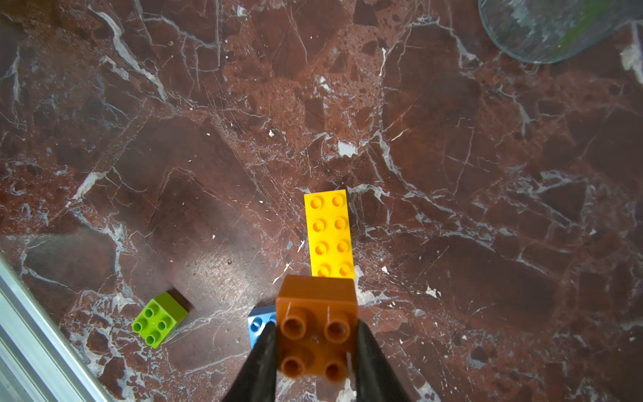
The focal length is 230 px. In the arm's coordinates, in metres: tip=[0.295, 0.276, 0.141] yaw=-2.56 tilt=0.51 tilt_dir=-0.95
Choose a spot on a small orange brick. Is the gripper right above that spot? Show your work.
Small orange brick: at (316, 323)
Spot straight below the gripper: (315, 331)
Offset right in the image ≈ 0.000 m
Offset up in the image ≈ 0.007 m
Image right, in the arm's axes = (cos(yaw), sin(yaw)) = (cos(-2.56), sin(-2.56)) = (-0.836, -0.549)
Image up, in the arm's axes = (-sin(yaw), cos(yaw)) = (0.549, -0.836)
Move = offset right · image right + offset up · image up = 0.000 · (-0.836, -0.549) + 0.007 · (0.549, -0.836) = (0.004, -0.006) m
New position = tip + move = (0.295, 0.276) + (0.004, -0.006) = (0.299, 0.270) m
Length of the move = √(0.004² + (-0.006)²) = 0.007 m
Lined up (within 0.02 m)? 0.007 < 0.02, so yes
